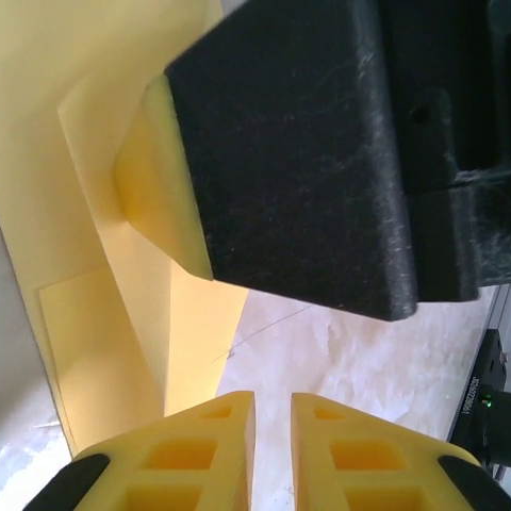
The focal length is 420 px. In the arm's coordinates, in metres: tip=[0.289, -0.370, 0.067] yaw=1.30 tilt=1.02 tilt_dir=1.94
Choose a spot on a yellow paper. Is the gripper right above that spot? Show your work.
Yellow paper: pixel (51, 75)
Going straight down, the gripper lands at: (141, 381)
Gap right in the picture ≈ -0.030 m
Gap up in the picture ≈ 0.082 m
Picture right, in the arm's axes = (cos(yaw), sin(yaw)) = (cos(1.30), sin(1.30)) = (0.267, 0.964)
Picture up, in the arm's axes = (-sin(yaw), cos(yaw)) = (-0.964, 0.267)
Move = gap right × picture right + gap up × picture up = -0.030 × (0.267, 0.964) + 0.082 × (-0.964, 0.267) = (-0.087, -0.007) m
Goal = tip + move = (0.289, -0.370) + (-0.087, -0.007) = (0.202, -0.377) m
Distance to move = √((-0.087)² + (-0.007)²) = 0.087 m
Lined up (within 0.02 m)? 0.087 ≥ 0.02, so no
